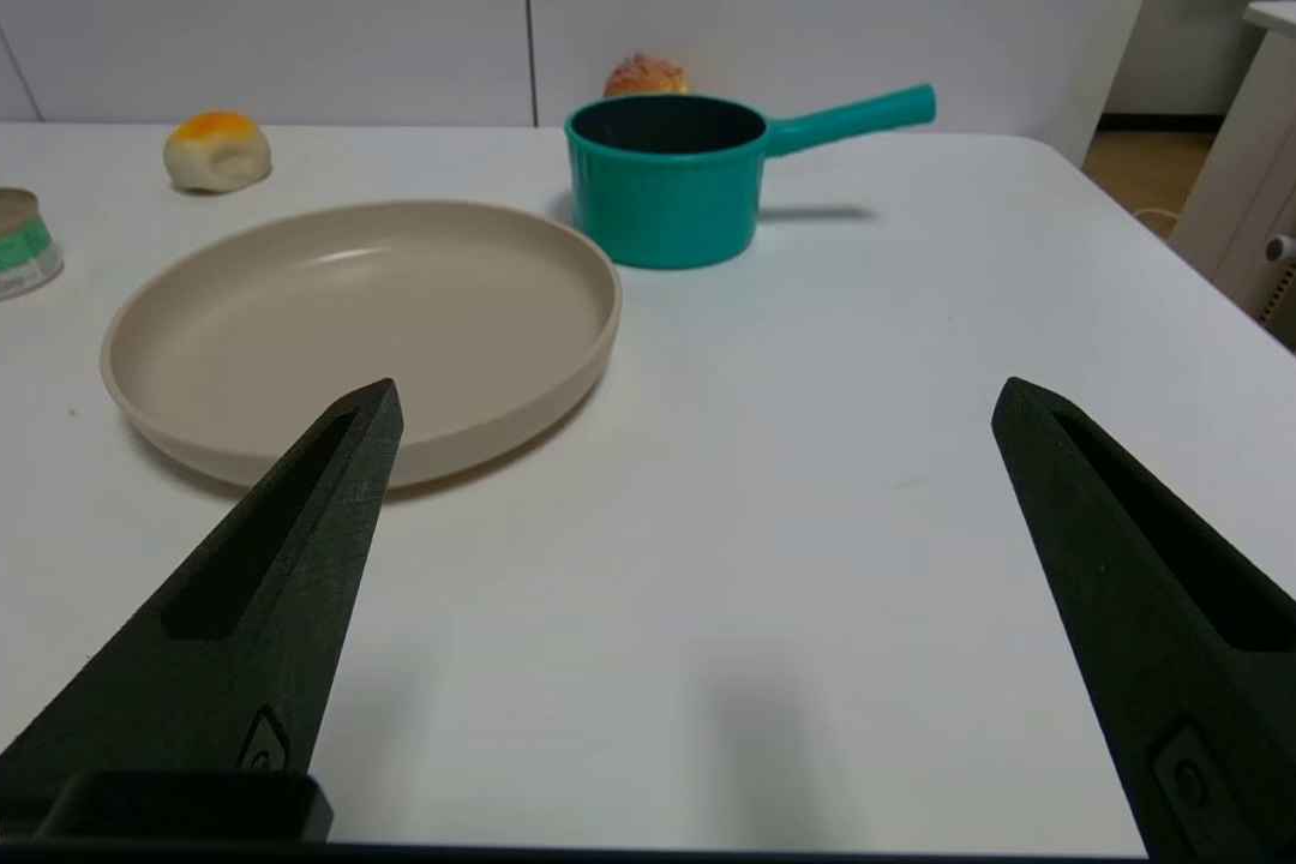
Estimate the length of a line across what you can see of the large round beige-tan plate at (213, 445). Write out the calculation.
Real size ≈ 20.1 cm
Edge pixels: (102, 345), (612, 345)
Size in pixels = 612 - 102 = 510 px
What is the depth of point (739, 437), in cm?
31.7
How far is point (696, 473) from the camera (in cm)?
30.0
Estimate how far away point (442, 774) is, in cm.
20.5
